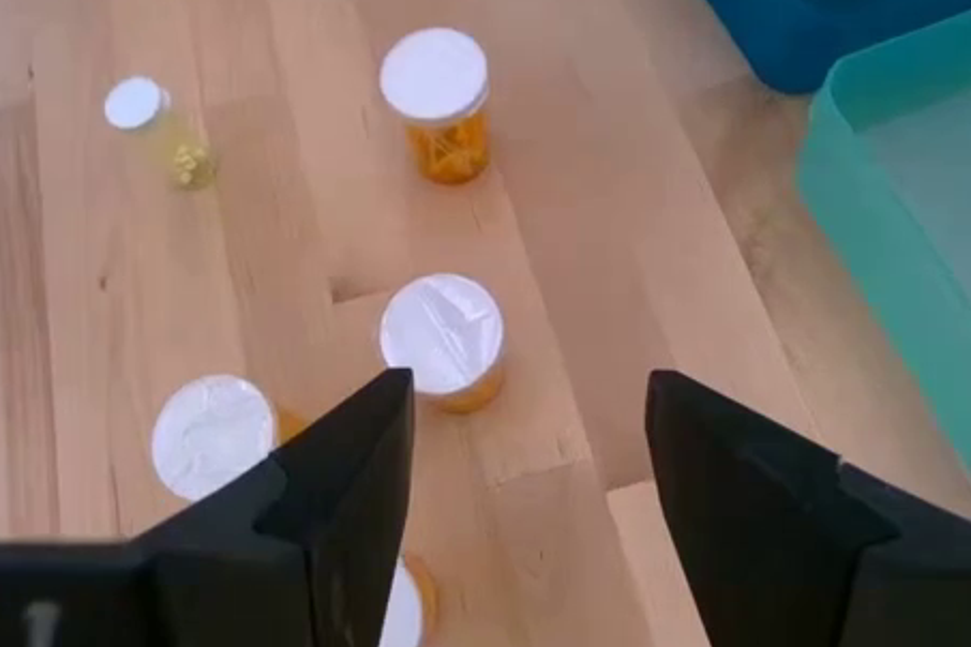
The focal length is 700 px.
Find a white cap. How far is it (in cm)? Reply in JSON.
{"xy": [434, 78], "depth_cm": 29.1}
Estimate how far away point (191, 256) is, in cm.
34.8
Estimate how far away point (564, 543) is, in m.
0.29
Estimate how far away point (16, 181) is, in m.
0.37
